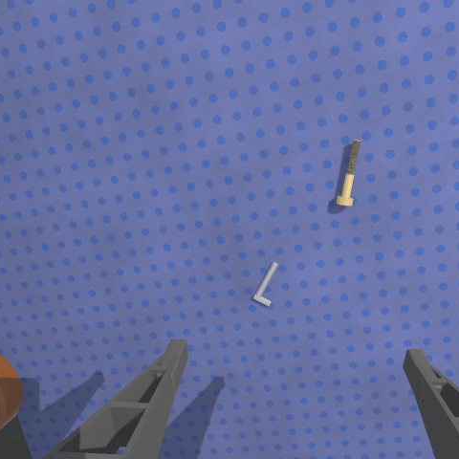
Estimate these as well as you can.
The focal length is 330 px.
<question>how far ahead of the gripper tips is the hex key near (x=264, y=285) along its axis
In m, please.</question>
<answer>About 0.12 meters.</answer>
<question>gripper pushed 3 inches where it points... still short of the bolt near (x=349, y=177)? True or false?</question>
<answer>True</answer>
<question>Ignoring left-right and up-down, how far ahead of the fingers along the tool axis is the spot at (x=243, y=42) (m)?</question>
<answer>0.16 meters more.</answer>
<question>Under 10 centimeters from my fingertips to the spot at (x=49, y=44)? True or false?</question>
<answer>False</answer>
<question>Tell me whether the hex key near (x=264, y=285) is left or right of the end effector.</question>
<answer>I'd say left.</answer>
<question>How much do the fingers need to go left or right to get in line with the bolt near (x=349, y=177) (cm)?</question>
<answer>From here, 4 centimeters to the right.</answer>
